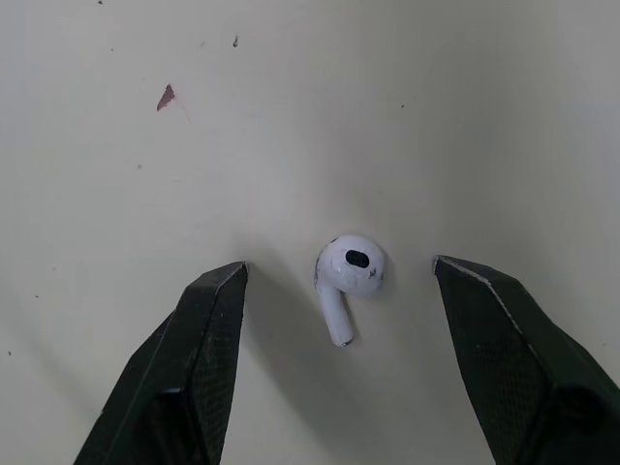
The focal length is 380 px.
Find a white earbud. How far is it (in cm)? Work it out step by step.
Location: (346, 275)
Endpoints: (324, 318), (366, 238)
Apparent size = sqrt((366 - 324)^2 + (318 - 238)^2) = 90 px
Actual size: about 2.4 cm
Depth = focal length * actual size / apparent size = 380 * 2.4 / 90 = 10.1 cm
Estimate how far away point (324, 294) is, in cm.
10.2
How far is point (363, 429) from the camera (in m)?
0.111
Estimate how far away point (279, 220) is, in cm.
10.2
